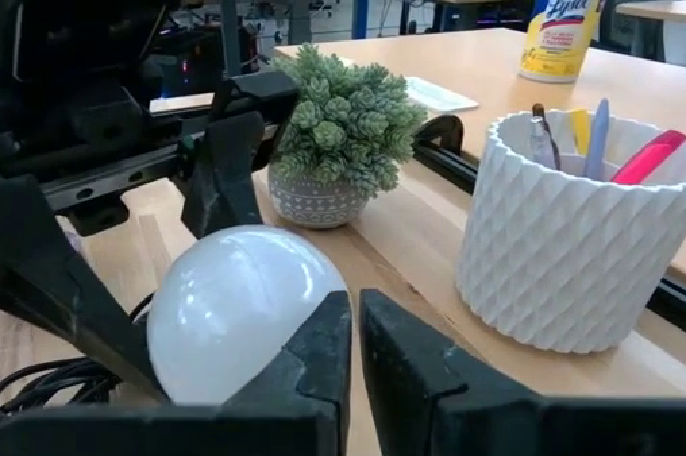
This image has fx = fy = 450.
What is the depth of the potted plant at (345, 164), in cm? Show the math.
Actual size ≈ 12.2 cm
Edge pixels: (343, 223), (349, 66)
Size in the image = √((349 - 343)² + (223 - 66)²) = 157 px
Distance = focal length · actual size / size in the image = 450 · 12.2 / 157 = 35.0 cm
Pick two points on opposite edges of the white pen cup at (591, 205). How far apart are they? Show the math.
Actual size ≈ 15.0 cm
Edge pixels: (556, 349), (614, 118)
Size in the image = √((614 - 556)² + (349 - 118)²) = 238 px
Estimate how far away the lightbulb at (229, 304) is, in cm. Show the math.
Actual size ≈ 5.8 cm
Edge pixels: (156, 374), (300, 237)
Size in the image = √((300 - 156)² + (374 - 237)²) = 199 px
Distance = focal length · actual size / size in the image = 450 · 5.8 / 199 = 13.1 cm
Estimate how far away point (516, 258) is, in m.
0.250
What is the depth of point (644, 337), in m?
0.283
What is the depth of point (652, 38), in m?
1.866
